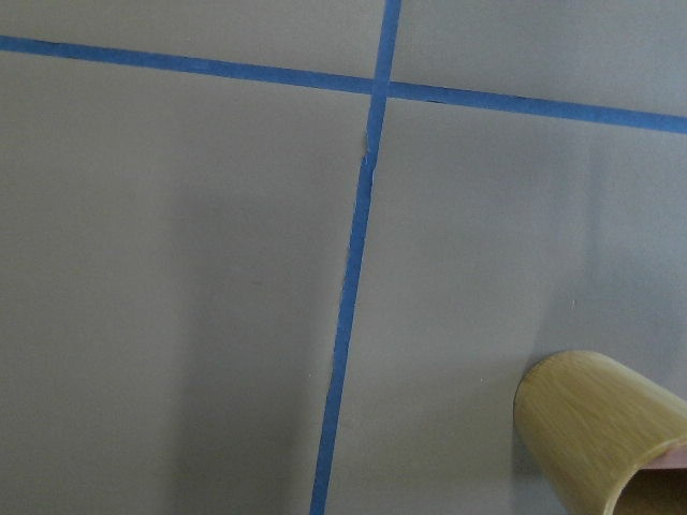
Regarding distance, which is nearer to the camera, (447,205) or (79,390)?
(447,205)

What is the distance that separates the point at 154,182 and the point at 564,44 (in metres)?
0.283

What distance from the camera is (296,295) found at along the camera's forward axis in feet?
1.102

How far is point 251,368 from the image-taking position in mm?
341

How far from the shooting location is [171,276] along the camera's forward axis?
0.342m

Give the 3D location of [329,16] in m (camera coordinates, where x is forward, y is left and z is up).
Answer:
(0.324, 0.010, 0.156)

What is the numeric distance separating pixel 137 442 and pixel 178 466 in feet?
0.110

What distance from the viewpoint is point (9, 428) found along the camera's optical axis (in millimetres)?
357

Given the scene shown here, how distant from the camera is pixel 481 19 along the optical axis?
12.47 inches

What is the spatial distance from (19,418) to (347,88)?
12.95 inches

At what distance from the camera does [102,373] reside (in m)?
0.349

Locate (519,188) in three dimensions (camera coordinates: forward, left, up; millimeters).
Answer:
(321, -113, 44)

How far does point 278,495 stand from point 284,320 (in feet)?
0.403

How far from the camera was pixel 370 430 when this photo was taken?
33.8 cm

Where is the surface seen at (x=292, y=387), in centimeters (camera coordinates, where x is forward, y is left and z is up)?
(34.0, 3.6, -9.0)

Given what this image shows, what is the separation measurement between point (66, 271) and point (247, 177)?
14.5 cm

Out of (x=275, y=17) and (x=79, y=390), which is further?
(x=79, y=390)

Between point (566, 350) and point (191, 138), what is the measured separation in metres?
0.286

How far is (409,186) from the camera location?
0.326m

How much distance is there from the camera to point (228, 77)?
1.085 feet

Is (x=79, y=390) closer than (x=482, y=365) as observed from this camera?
No
